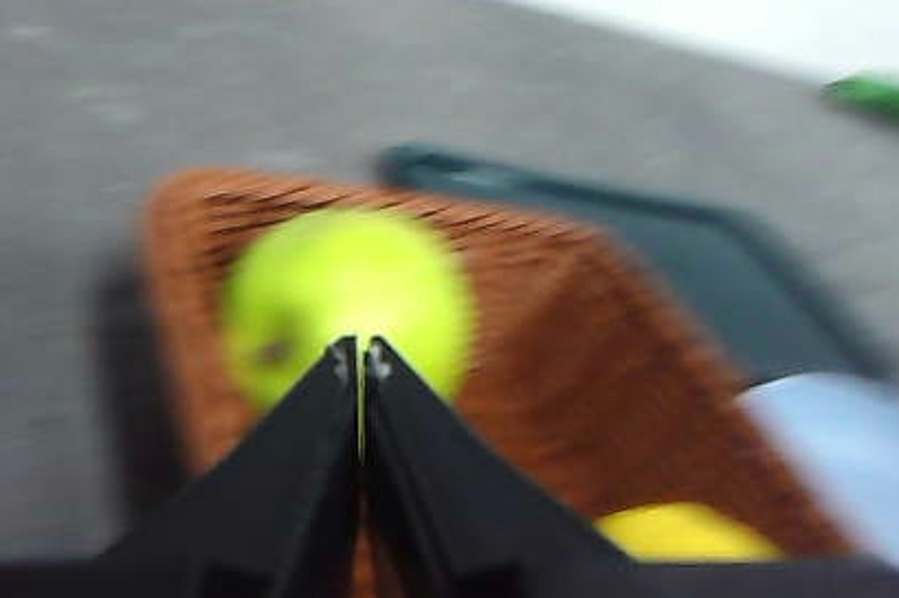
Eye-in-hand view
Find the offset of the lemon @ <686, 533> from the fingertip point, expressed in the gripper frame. 0.084 meters to the right, 0.108 meters down and 0.095 meters forward in the hand's frame.
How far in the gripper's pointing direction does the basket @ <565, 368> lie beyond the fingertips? Roughly 0.209 meters ahead of the tips.
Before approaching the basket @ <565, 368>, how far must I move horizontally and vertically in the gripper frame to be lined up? Aligning the claw with the basket @ <565, 368> in gripper coordinates takes 0.076 meters to the right and 0.129 meters down.
